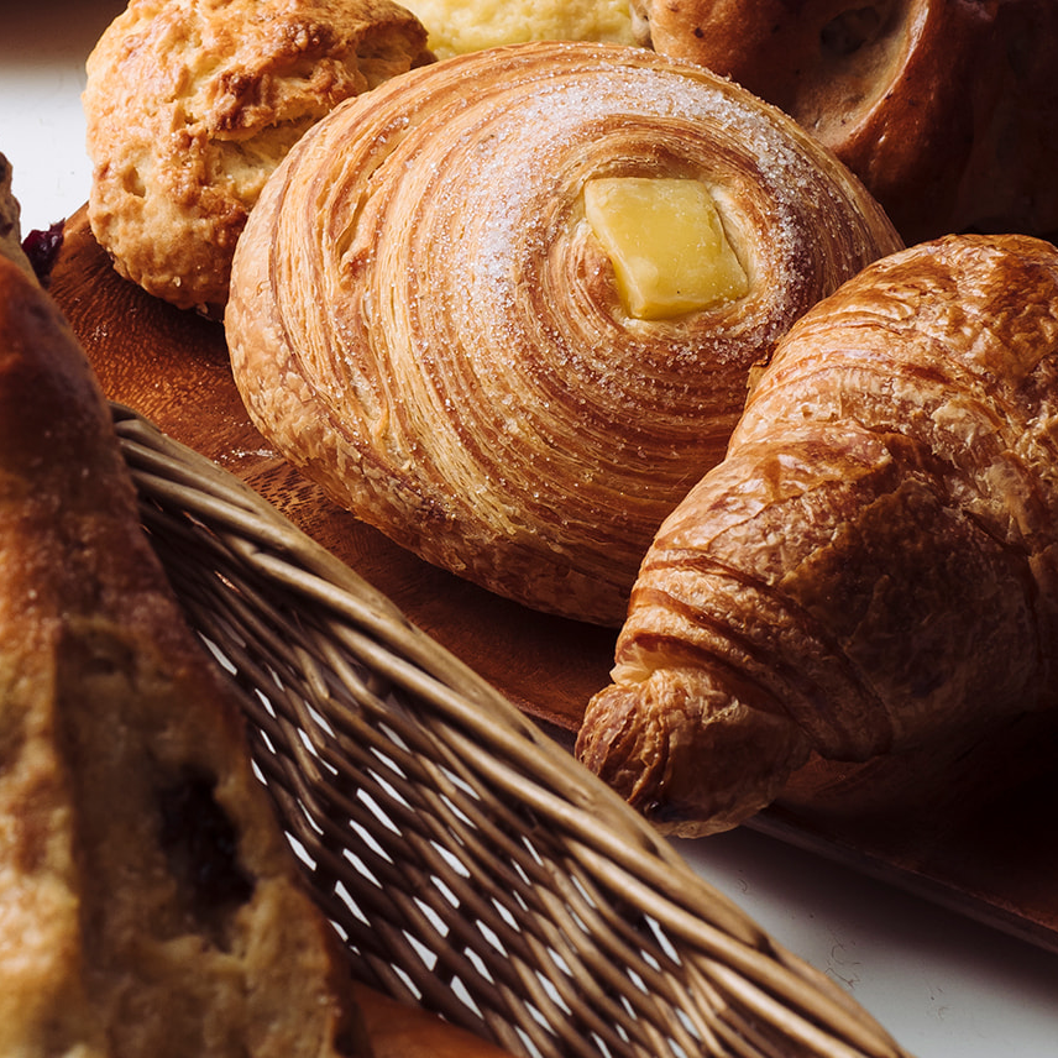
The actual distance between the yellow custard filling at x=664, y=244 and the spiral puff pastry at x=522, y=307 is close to 0.025 meters.
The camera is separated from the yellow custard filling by 0.369 meters.
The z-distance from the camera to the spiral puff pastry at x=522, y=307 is 0.366 meters.
